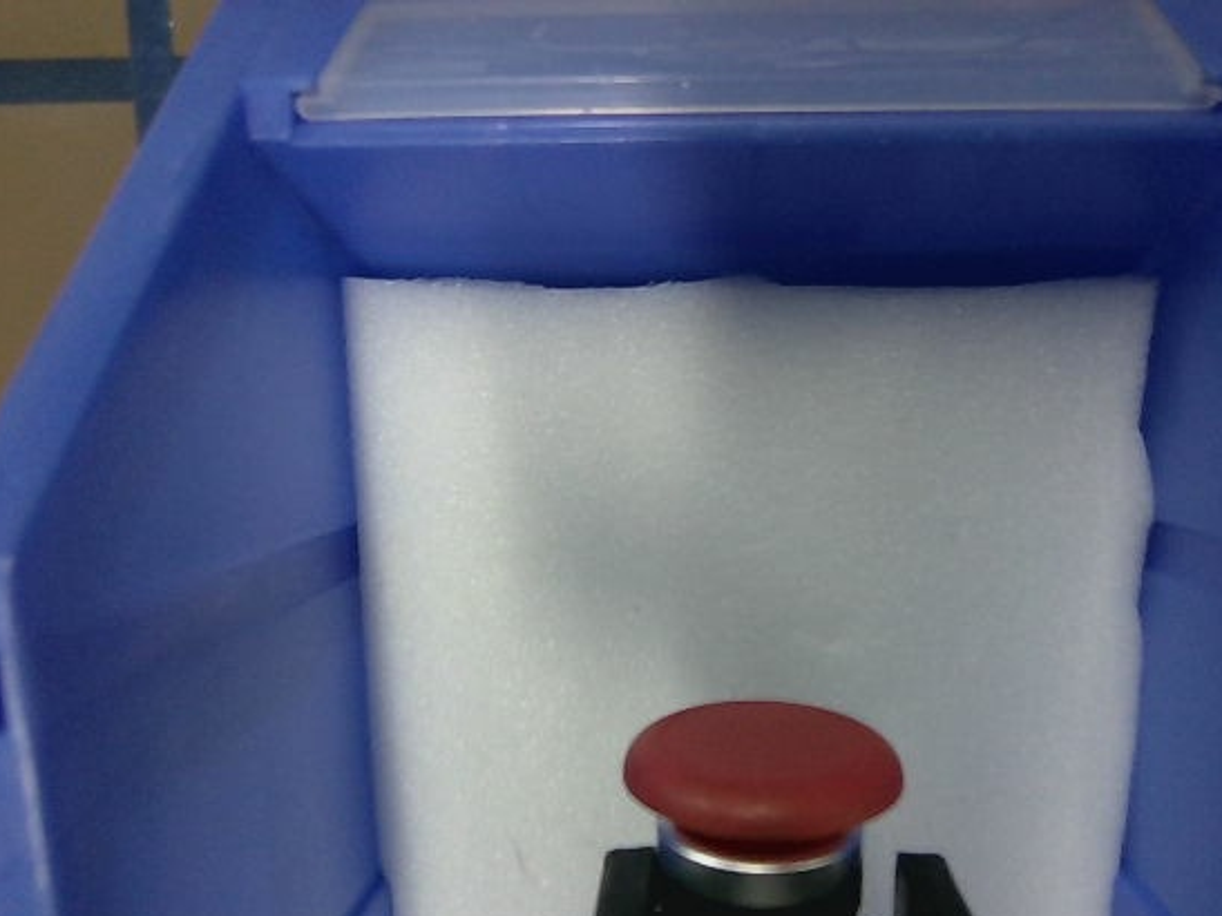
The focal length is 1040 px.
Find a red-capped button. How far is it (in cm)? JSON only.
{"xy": [756, 780], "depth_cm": 13.2}
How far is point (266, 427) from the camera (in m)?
0.186
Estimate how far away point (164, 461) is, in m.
0.153
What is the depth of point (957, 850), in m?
0.237
